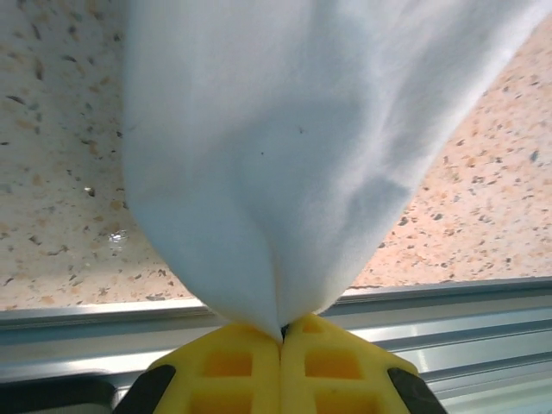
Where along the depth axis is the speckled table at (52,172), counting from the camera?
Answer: About 91 mm.
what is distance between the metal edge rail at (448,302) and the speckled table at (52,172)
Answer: About 177 mm.
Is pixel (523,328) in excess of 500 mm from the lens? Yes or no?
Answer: No.
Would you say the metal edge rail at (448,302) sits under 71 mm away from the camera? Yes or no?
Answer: No.
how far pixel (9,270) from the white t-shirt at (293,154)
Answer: About 91 mm.
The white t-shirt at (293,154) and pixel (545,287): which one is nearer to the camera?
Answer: The white t-shirt at (293,154).
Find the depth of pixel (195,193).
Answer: About 90 mm.
